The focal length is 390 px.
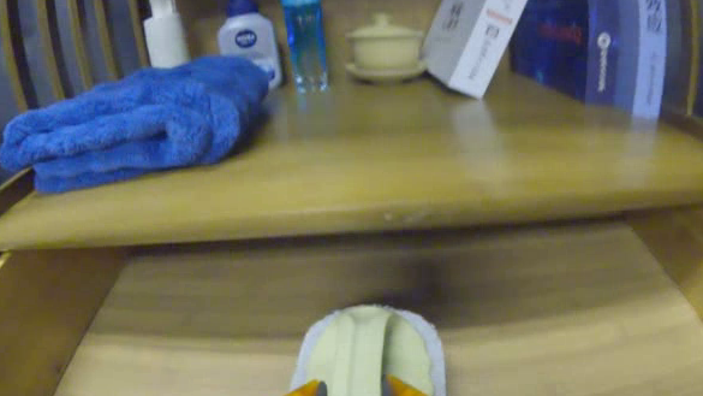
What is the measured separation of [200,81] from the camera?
21.2cm

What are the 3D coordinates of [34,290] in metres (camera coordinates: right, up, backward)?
(-0.217, -0.065, -0.196)

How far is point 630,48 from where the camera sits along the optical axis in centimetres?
25.1

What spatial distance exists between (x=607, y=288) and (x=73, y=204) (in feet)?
1.253

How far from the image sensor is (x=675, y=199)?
0.534 ft

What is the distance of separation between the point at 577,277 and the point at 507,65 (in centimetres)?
32.7

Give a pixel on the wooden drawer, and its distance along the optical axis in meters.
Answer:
[621, 365], 0.188 meters

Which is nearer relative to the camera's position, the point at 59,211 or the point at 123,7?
the point at 59,211

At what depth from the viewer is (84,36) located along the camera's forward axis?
289 mm

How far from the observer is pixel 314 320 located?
0.258 m

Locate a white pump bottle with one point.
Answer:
[165,24]

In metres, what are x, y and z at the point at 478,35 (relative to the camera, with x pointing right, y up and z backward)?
(0.103, 0.156, -0.288)

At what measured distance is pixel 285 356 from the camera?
0.757ft

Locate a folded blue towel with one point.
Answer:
[135, 124]

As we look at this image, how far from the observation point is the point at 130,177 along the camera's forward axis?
0.217 m

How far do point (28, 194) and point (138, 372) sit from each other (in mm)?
172

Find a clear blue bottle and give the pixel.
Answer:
[303,31]

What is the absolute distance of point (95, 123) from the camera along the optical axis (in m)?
0.191

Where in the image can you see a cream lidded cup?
(385,47)

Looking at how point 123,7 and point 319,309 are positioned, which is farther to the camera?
point 123,7

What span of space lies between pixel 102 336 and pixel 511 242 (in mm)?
349

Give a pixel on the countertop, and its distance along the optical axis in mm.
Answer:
(417, 172), 189 mm

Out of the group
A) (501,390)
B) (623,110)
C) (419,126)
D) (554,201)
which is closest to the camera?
(554,201)
